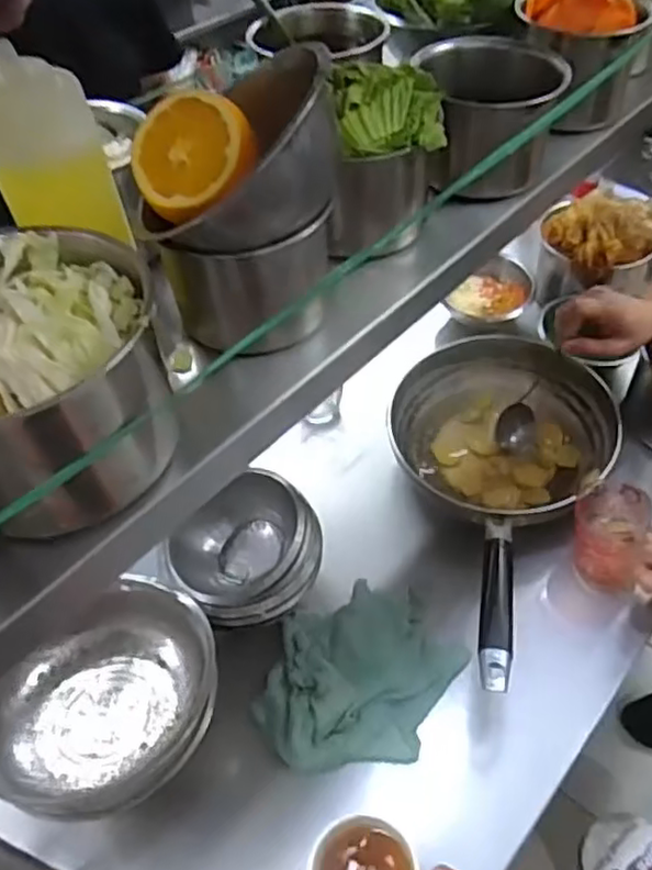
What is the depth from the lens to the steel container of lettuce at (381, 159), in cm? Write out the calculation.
Edges: (387, 64), (387, 255)
Actual size parallel to the image plane ≈ 14.4 cm
Size in pixels = 255 - 64 = 191 px
Focal length ≈ 710 px
Depth = focal length · actual size / size in pixels = 710 · 14.4 / 191 = 53.5 cm
